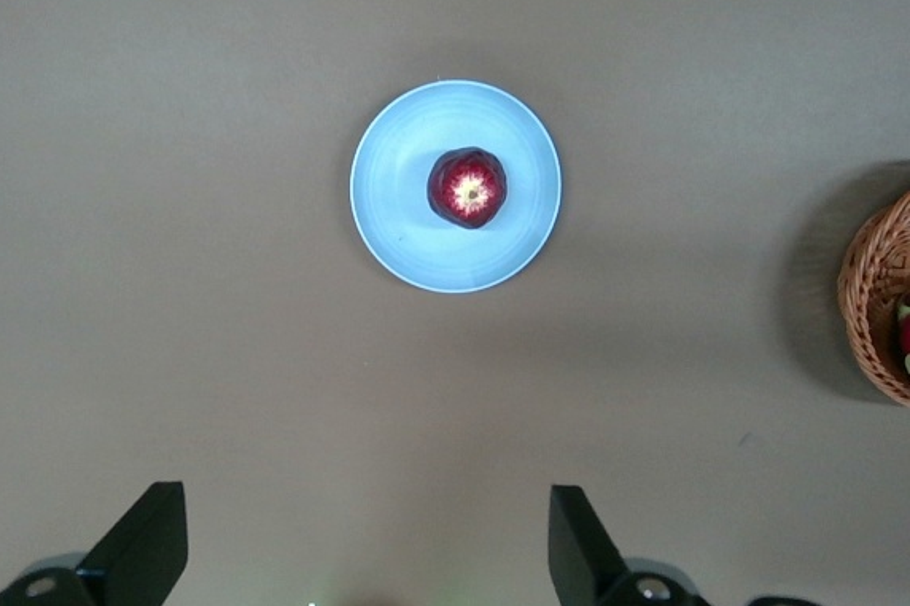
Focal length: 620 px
If the end effector should aim straight at the dark red apple at (466, 190), what in-plane move is needed (mm)?

61 mm right and 114 mm up

Looking down the gripper's axis, how far ahead of the tips is the dark red apple at (466, 190) (mm)?

372 mm

